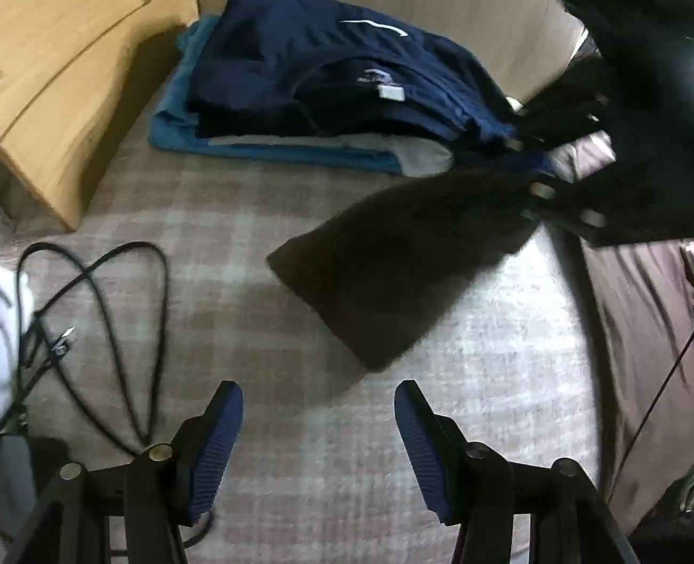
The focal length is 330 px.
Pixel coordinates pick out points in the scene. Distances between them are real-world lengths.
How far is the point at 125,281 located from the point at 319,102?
0.494ft

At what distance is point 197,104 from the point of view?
16.2cm

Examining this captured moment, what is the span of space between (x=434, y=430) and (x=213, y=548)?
0.122 meters

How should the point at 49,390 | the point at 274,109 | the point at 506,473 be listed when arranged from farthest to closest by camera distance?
the point at 274,109 → the point at 49,390 → the point at 506,473

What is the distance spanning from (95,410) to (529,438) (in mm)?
254

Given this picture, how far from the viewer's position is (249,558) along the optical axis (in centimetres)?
10.9

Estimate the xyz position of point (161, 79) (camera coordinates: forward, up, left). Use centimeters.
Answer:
(22.8, 19.4, 16.8)

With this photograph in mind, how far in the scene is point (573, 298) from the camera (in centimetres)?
23.9

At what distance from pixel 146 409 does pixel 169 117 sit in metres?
0.177

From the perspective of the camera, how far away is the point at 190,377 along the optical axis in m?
0.140

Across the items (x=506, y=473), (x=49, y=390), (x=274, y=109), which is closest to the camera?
(x=506, y=473)

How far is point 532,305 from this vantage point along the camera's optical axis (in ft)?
0.731

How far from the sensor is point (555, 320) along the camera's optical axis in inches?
8.75

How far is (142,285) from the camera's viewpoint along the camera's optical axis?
0.150m

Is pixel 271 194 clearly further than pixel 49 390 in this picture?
Yes

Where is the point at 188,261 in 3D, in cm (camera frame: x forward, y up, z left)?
(16.4, 1.2, 8.6)

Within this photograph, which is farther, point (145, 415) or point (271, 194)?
point (271, 194)

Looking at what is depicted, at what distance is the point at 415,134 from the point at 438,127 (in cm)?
1.7

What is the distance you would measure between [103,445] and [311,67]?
247mm

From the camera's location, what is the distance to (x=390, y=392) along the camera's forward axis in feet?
0.550

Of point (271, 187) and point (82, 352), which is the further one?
point (271, 187)

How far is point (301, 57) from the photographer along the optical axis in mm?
184

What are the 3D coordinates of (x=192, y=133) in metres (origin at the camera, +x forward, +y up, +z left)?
(0.179, 0.097, 0.097)
